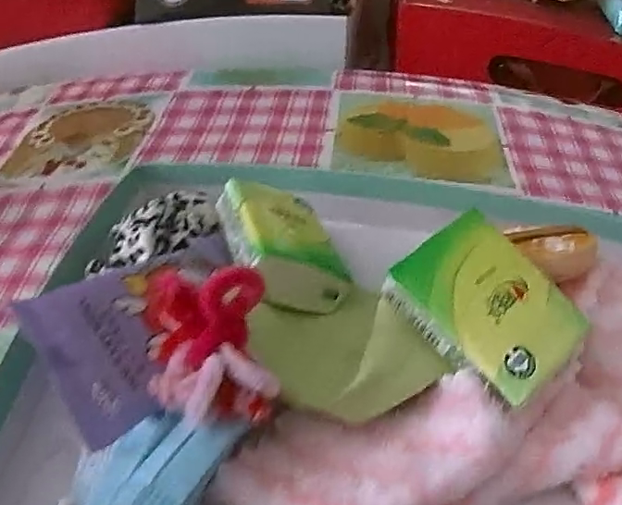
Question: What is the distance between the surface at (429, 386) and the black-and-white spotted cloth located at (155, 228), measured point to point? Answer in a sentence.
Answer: My estimate is 0.13 m.

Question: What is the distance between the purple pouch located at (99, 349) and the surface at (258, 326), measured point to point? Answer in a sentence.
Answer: My estimate is 0.06 m.

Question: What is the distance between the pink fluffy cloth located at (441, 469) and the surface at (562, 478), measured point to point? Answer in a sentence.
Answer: My estimate is 0.05 m.

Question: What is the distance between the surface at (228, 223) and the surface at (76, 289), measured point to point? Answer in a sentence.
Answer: My estimate is 0.08 m.

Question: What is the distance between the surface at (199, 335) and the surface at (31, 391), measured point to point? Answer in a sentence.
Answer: My estimate is 0.10 m.

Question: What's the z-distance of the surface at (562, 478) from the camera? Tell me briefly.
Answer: Looks like 0.17 m.

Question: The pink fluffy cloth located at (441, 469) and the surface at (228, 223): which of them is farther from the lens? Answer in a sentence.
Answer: That's the surface at (228, 223).

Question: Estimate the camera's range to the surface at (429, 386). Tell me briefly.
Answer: 0.19 m.

